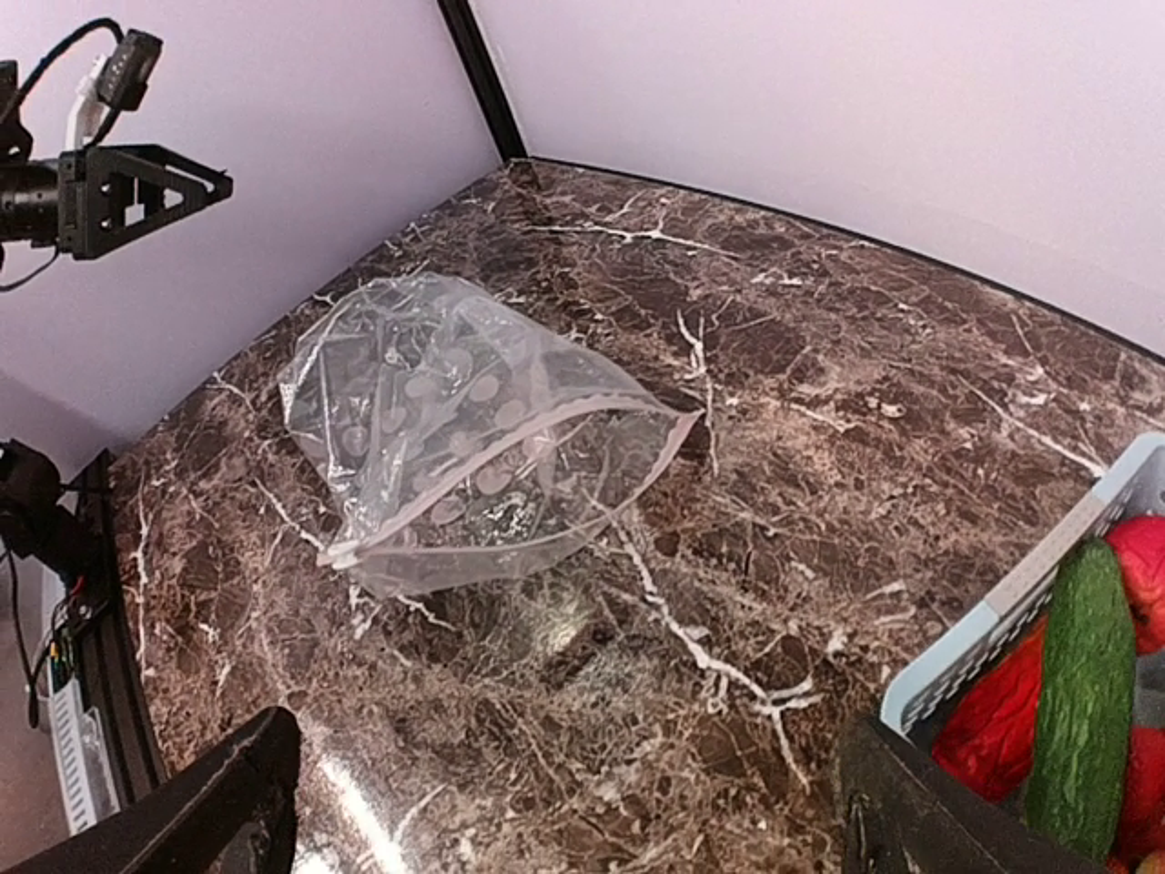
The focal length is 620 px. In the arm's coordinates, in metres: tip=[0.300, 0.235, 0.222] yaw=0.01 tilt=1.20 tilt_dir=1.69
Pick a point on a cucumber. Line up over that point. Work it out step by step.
Cucumber: pixel (1089, 647)
Going straight down, the gripper lands at: (692, 845)
Error right in the image ≈ 0.169 m
Error up in the image ≈ 0.031 m
Image right, in the arm's axes = (cos(yaw), sin(yaw)) = (cos(0.01), sin(0.01)) = (1.000, 0.010)
Image up, in the arm's axes = (-sin(yaw), cos(yaw)) = (-0.010, 1.000)
Move = error right × image right + error up × image up = 0.169 × (1.000, 0.010) + 0.031 × (-0.010, 1.000) = (0.169, 0.033) m
Target = tip + move = (0.300, 0.235) + (0.169, 0.033) = (0.469, 0.268) m
Length of the move = √(0.169² + 0.033²) = 0.172 m
Lined up to begin with (within 0.02 m)? 0.172 ≥ 0.02, so no
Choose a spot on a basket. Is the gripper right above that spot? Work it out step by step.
Basket: pixel (1005, 605)
Going straight down, the gripper lands at: (692, 845)
Error right in the image ≈ 0.140 m
Error up in the image ≈ 0.059 m
Image right, in the arm's axes = (cos(yaw), sin(yaw)) = (cos(0.01), sin(0.01)) = (1.000, 0.010)
Image up, in the arm's axes = (-sin(yaw), cos(yaw)) = (-0.010, 1.000)
Move = error right × image right + error up × image up = 0.140 × (1.000, 0.010) + 0.059 × (-0.010, 1.000) = (0.139, 0.060) m
Target = tip + move = (0.300, 0.235) + (0.139, 0.060) = (0.439, 0.295) m
Length of the move = √(0.139² + 0.060²) = 0.151 m
Lined up (within 0.02 m)? 0.151 ≥ 0.02, so no
